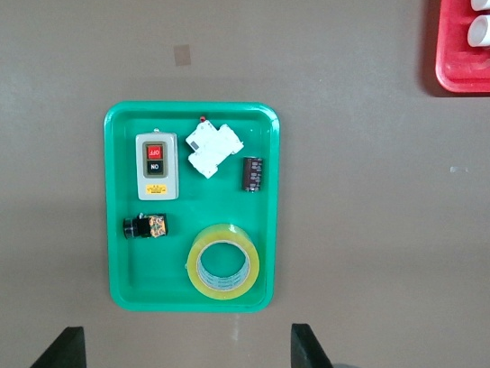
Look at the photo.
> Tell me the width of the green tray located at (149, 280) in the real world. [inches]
10.3in
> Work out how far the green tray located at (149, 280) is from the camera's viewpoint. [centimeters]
It's 58.8cm away.
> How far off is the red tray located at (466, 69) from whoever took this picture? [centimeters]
The depth is 52.3cm.
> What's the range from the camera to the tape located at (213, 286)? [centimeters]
The camera is 54.7cm from the tape located at (213, 286).
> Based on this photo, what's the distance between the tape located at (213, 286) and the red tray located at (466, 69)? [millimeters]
Roughly 506mm in a straight line.
